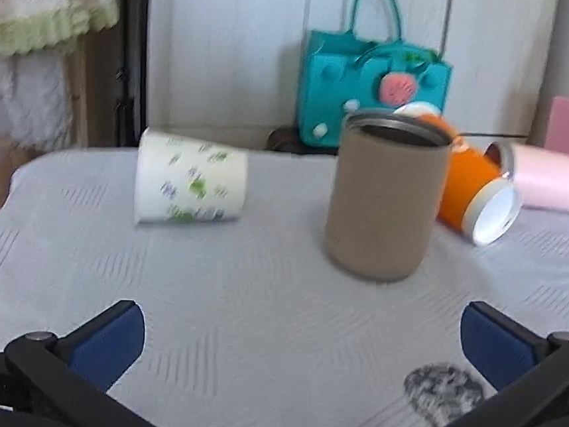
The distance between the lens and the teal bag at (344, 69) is ninety centimetres.
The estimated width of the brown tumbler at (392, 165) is seven centimetres.
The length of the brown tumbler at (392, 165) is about eleven centimetres.
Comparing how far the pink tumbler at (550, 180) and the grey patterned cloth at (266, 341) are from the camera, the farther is the pink tumbler.
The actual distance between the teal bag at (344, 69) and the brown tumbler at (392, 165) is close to sixty-five centimetres.
